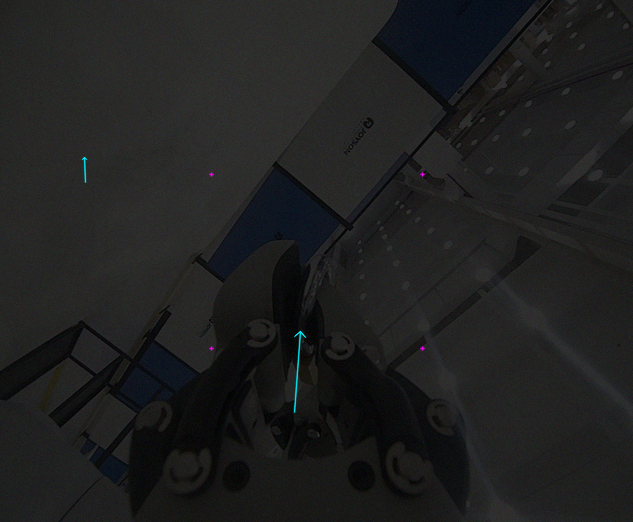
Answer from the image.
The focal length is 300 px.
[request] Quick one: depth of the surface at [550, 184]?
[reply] Around 8.32 m.
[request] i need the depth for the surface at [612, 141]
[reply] Around 7.04 m.
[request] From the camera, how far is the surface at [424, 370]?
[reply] Around 8.58 m.
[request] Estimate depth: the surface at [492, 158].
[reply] Around 10.37 m.
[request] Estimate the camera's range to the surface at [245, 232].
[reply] Around 3.66 m.
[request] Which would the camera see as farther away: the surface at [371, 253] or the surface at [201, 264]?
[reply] The surface at [371, 253].
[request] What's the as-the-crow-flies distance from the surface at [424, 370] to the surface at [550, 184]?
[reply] Around 6.39 m.
